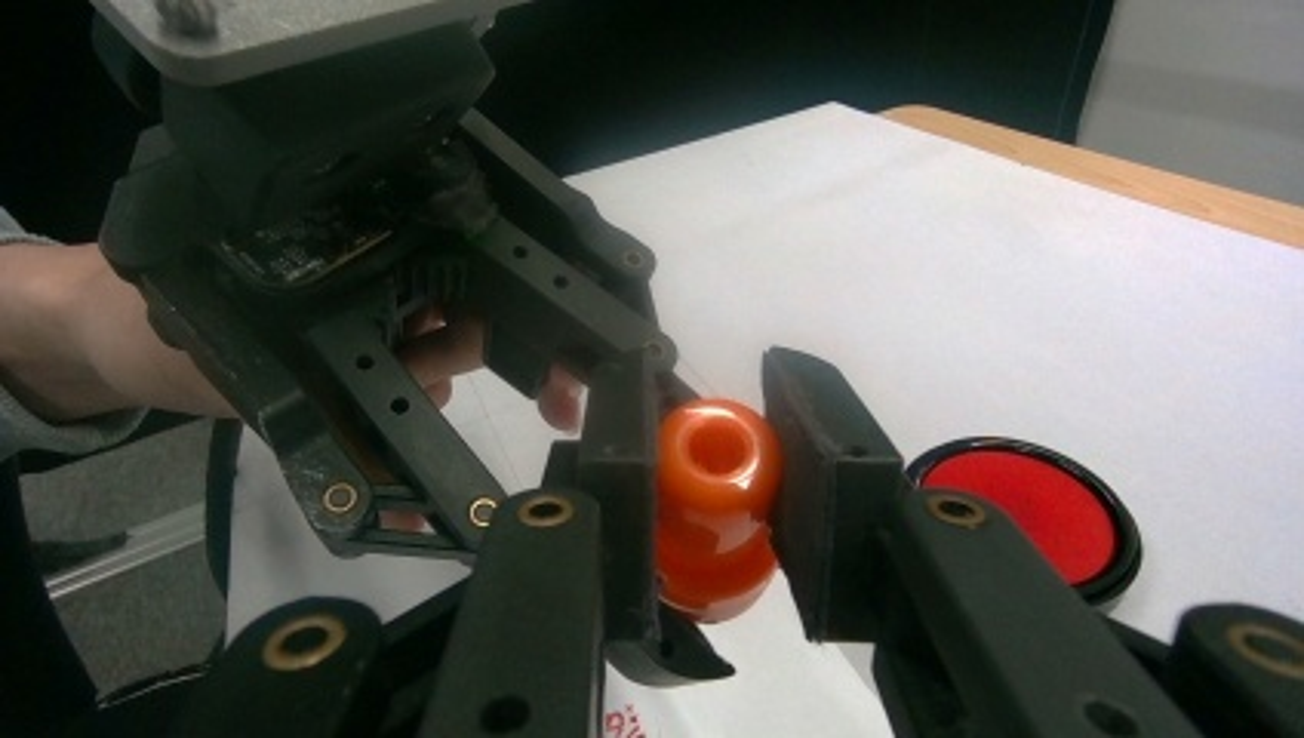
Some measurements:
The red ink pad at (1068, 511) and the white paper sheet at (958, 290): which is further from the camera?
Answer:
the white paper sheet
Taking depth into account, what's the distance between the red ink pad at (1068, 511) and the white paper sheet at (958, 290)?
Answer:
roughly 15.5 cm
